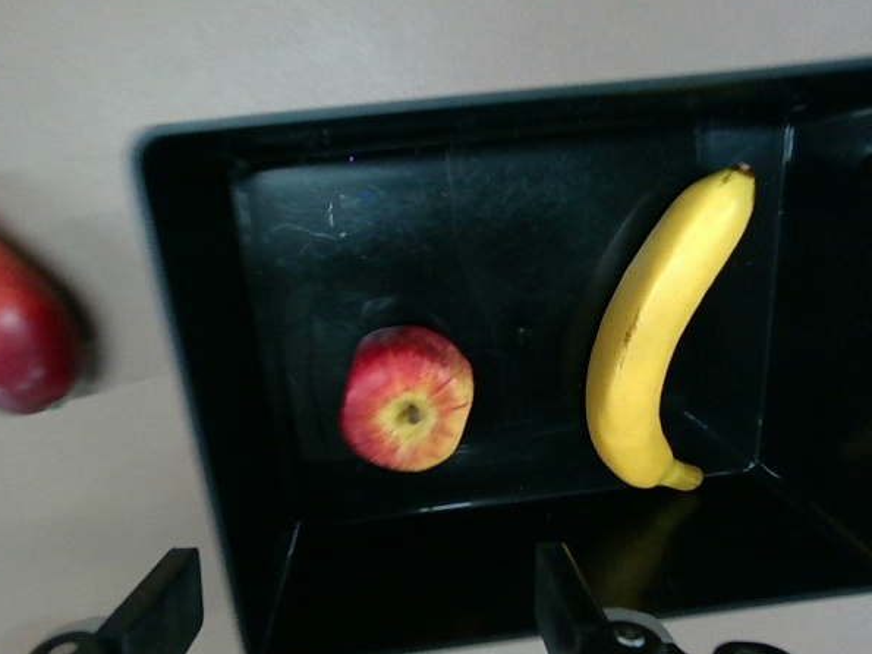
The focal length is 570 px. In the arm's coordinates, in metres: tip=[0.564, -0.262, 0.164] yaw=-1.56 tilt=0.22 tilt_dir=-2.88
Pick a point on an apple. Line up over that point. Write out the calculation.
Apple: pixel (411, 380)
Spot straight below the gripper: (372, 407)
Gap right in the picture: about 0.019 m
Gap up in the picture: about 0.013 m
Picture right, in the arm's axes = (cos(yaw), sin(yaw)) = (cos(-1.56), sin(-1.56)) = (0.011, -1.000)
Picture up, in the arm's axes = (-sin(yaw), cos(yaw)) = (1.000, 0.011)
Move = gap right * picture right + gap up * picture up = 0.019 * (0.011, -1.000) + 0.013 * (1.000, 0.011) = (0.013, -0.019) m
New position = tip + move = (0.564, -0.262) + (0.013, -0.019) = (0.577, -0.281) m
Distance to move = sqrt(0.013^2 + (-0.019)^2) = 0.023 m
Lined up before the move (within 0.02 m)? 0.023 >= 0.02, so no
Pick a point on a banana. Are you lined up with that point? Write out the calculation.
Banana: pixel (685, 252)
Spot straight below the gripper: (372, 407)
Gap right in the picture: about 0.161 m
Gap up in the picture: about 0.063 m
Picture right, in the arm's axes = (cos(yaw), sin(yaw)) = (cos(-1.56), sin(-1.56)) = (0.011, -1.000)
Picture up, in the arm's axes = (-sin(yaw), cos(yaw)) = (1.000, 0.011)
Move = gap right * picture right + gap up * picture up = 0.161 * (0.011, -1.000) + 0.063 * (1.000, 0.011) = (0.065, -0.160) m
New position = tip + move = (0.564, -0.262) + (0.065, -0.160) = (0.629, -0.422) m
Distance to move = sqrt(0.065^2 + (-0.160)^2) = 0.173 m
Lined up (within 0.02 m)? 0.173 >= 0.02, so no
